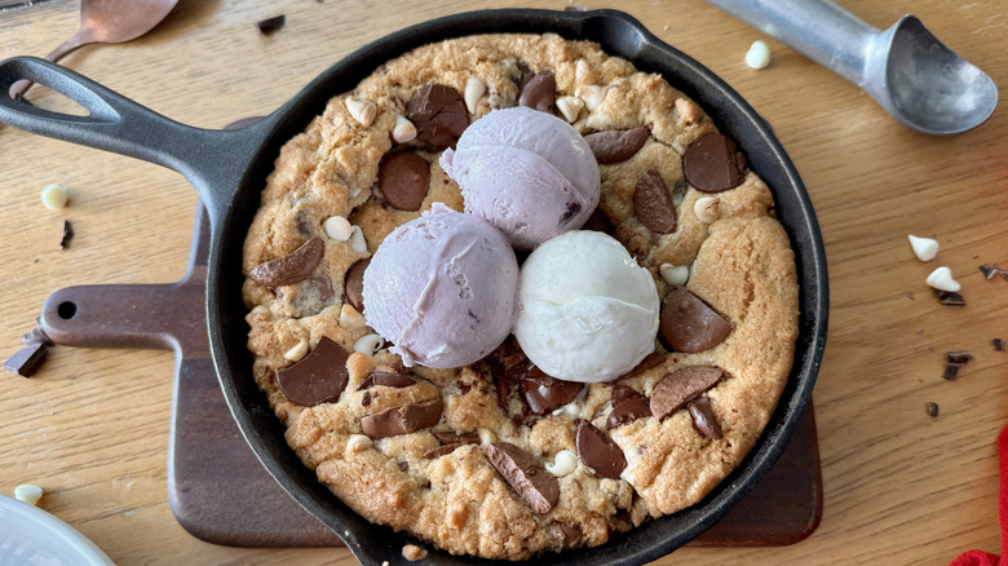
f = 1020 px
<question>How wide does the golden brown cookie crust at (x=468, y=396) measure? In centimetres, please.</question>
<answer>22.1 centimeters</answer>
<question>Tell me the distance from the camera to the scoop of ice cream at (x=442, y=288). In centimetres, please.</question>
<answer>38.3 centimeters</answer>
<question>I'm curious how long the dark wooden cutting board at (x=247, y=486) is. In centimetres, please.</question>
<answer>34.5 centimeters</answer>
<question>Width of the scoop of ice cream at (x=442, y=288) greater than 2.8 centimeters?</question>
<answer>yes</answer>
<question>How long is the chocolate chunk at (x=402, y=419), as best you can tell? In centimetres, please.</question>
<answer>3.2 centimeters</answer>
